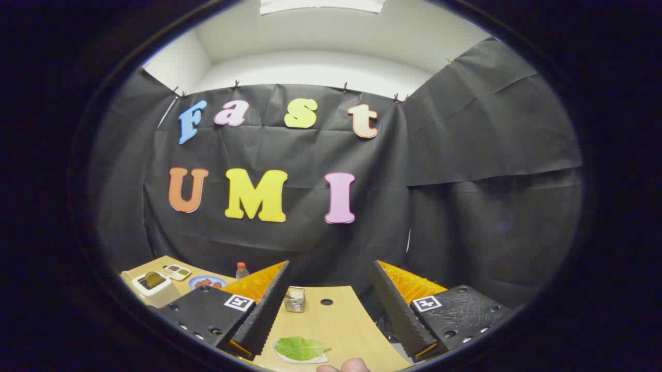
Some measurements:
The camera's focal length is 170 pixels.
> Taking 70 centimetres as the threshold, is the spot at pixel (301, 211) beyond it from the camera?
yes
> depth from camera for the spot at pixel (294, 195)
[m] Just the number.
0.867
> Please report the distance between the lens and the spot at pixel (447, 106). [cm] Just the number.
62.3
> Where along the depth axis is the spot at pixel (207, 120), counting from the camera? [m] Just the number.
0.762
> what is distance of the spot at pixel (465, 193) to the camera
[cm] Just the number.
56.0
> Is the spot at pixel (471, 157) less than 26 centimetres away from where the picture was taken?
no
